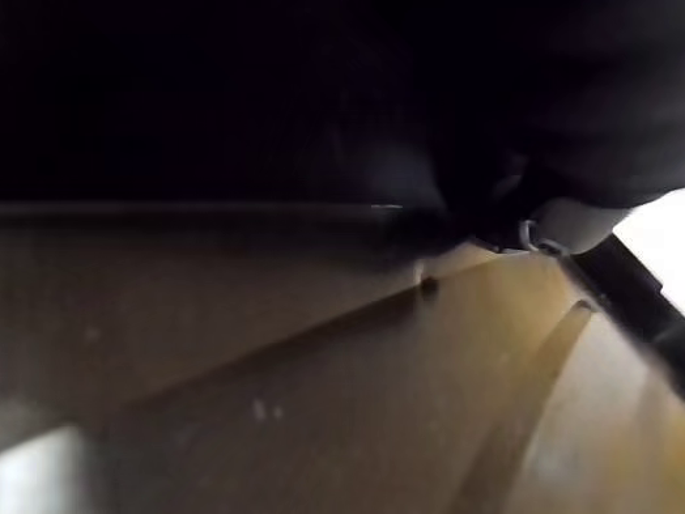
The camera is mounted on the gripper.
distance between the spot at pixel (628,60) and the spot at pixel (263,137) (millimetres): 60
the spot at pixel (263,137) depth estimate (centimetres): 7.7
